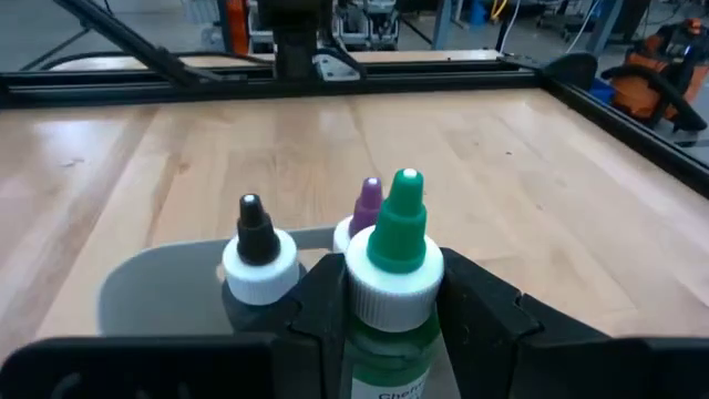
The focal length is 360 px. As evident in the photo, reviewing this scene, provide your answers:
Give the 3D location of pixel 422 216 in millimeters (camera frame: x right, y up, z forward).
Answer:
(16, -4, 89)

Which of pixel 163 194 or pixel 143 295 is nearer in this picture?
pixel 143 295

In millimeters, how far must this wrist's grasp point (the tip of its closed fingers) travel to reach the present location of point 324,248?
65

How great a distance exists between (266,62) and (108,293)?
1.579 ft

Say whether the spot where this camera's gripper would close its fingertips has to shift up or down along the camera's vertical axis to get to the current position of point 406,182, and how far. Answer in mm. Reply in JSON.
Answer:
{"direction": "up", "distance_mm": 23}

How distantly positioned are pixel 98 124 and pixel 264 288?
15.53 inches

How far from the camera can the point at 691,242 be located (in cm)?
28.9

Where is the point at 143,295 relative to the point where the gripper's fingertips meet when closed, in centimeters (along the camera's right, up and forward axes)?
(-10.0, -2.2, 4.1)

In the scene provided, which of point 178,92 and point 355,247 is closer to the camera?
point 355,247

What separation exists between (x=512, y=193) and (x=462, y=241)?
0.286 ft

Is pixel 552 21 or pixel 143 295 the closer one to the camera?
pixel 143 295

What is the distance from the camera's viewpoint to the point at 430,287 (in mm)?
90

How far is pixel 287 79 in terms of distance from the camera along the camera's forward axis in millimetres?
469

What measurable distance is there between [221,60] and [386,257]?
58.4 cm

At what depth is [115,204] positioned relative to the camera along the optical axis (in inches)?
11.77

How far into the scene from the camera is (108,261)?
0.828ft

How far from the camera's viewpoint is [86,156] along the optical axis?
353 millimetres

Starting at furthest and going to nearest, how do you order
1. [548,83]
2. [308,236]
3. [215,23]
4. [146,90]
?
[215,23] > [548,83] > [146,90] > [308,236]

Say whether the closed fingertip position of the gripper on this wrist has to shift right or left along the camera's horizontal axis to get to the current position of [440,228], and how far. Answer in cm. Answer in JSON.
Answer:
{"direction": "right", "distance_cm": 5.7}

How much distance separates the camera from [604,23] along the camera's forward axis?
2402 mm

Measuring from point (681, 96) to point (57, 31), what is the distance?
4361mm

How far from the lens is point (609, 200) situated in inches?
12.96

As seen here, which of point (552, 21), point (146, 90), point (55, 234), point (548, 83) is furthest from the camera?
point (552, 21)

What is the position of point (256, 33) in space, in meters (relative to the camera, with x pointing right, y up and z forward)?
(-0.530, 0.882, 1.901)

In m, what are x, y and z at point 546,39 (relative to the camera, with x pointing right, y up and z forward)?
(1.864, 1.575, 3.502)

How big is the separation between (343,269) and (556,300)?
209mm

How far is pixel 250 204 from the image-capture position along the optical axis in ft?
0.392
